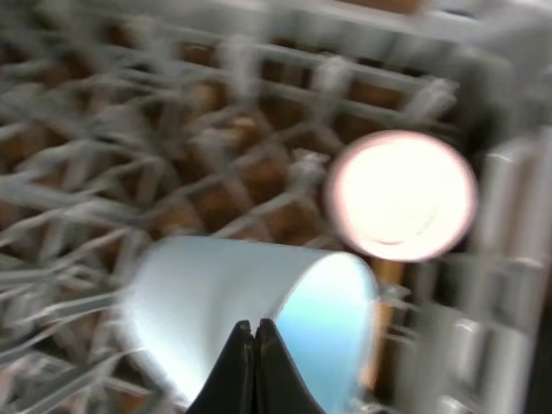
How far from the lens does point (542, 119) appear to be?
0.616 ft

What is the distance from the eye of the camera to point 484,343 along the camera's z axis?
7.19 inches

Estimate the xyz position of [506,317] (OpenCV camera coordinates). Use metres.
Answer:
(0.105, 0.051, 0.174)

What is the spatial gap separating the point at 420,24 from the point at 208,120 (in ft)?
0.496

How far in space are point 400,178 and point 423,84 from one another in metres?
0.140

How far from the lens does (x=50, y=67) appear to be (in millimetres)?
283

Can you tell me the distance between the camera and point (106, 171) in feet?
0.889

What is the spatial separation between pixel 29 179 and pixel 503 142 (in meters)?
0.318

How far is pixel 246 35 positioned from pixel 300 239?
0.154 meters

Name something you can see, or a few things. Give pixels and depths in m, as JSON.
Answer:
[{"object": "pink cup", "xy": [403, 197], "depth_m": 0.164}]

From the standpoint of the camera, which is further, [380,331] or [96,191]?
[96,191]

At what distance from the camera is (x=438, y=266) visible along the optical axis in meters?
0.252

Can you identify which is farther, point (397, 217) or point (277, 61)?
point (277, 61)

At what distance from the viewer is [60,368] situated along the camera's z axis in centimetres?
24.8

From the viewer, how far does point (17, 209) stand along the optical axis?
268 mm

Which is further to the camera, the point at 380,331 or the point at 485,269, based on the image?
the point at 380,331

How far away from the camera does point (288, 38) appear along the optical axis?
0.268m

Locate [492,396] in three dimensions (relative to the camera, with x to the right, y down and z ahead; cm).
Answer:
(9.5, 8.3, 16.6)
